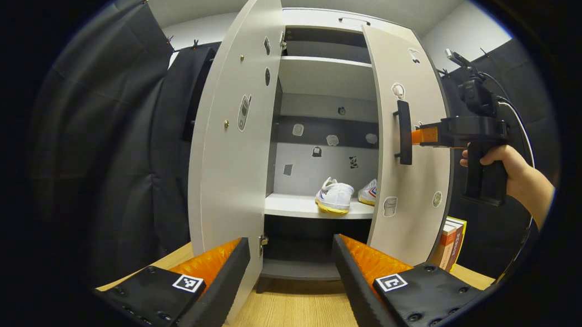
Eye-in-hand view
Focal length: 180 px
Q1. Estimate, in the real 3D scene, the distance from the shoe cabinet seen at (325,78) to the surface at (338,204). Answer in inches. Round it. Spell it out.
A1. Seventeen inches

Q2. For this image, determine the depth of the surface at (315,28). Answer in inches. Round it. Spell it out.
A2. Sixteen inches

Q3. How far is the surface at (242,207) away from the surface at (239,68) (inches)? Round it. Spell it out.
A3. Eight inches

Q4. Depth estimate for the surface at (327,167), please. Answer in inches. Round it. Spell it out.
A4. Twenty-five inches

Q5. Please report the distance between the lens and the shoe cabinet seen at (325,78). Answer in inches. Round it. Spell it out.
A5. Twenty inches

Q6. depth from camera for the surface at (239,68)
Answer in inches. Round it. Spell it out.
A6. Seven inches

